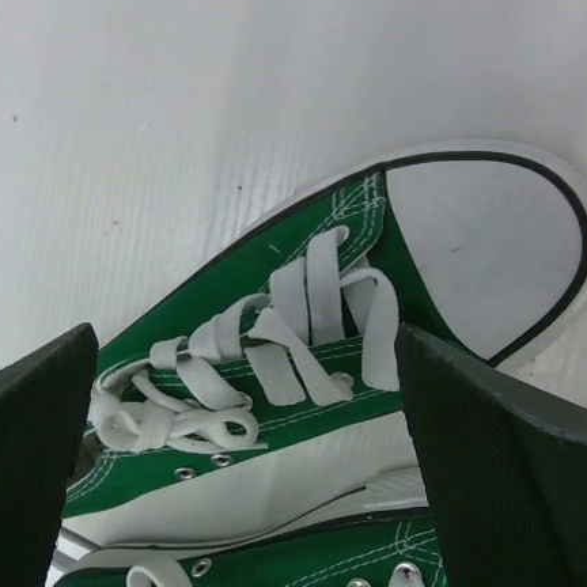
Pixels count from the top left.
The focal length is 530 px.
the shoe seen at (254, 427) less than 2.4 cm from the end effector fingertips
nope
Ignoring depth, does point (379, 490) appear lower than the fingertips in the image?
yep
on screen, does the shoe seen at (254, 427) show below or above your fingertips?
below
